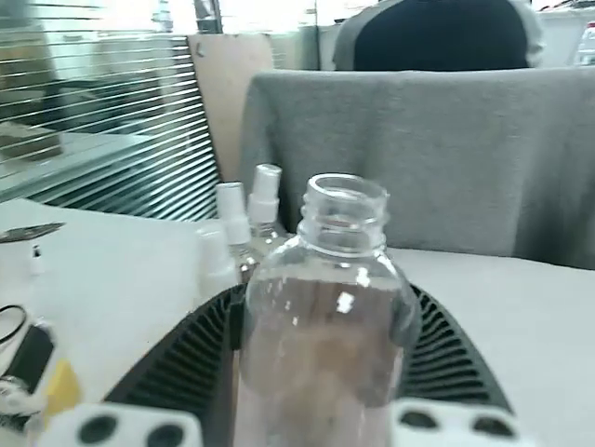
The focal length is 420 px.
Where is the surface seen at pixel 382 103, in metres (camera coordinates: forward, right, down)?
(0.463, 0.099, -0.126)

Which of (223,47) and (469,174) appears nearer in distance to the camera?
(469,174)

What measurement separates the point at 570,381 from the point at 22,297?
1.805ft

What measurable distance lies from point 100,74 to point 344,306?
3.890ft

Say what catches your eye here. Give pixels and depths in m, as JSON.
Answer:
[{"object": "uncapped bottle", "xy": [321, 326], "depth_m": 0.104}]

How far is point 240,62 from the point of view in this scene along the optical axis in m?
1.143

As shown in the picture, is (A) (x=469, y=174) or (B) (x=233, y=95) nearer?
(A) (x=469, y=174)

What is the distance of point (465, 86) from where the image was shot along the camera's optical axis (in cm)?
42.9

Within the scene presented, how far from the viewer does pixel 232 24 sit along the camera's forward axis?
1491 mm

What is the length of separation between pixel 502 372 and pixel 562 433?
0.191 feet

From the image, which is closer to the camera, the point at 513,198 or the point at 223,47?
the point at 513,198

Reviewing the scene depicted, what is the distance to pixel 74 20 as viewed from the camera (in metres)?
1.031

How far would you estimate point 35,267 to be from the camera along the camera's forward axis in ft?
1.833

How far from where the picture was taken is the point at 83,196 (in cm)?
102.2

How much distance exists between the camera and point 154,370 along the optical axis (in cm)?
8.8

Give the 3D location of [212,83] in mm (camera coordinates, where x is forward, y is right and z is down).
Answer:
(1062, -201, -341)

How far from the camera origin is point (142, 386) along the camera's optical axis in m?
0.084

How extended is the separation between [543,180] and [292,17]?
150.4 cm
